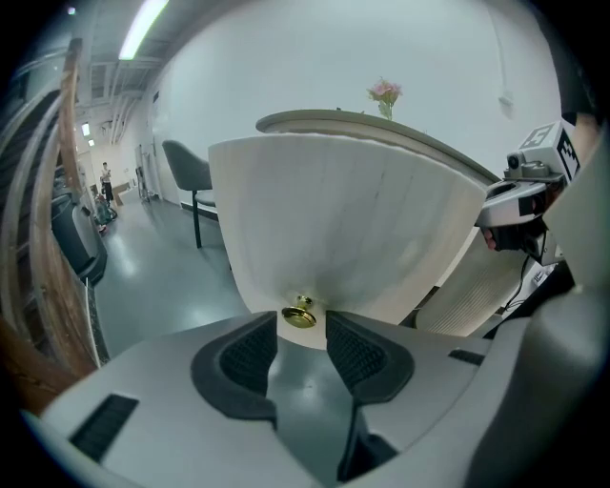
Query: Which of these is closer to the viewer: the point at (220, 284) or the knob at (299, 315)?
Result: The knob at (299, 315).
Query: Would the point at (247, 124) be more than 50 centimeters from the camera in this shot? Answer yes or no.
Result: Yes.
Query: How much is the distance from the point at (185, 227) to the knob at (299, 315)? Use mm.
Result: 1744 millimeters.
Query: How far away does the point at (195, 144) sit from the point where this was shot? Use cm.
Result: 108.2 centimeters.
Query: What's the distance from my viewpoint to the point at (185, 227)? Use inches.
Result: 50.5 inches.
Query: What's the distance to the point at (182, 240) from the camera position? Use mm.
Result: 1093 millimeters.
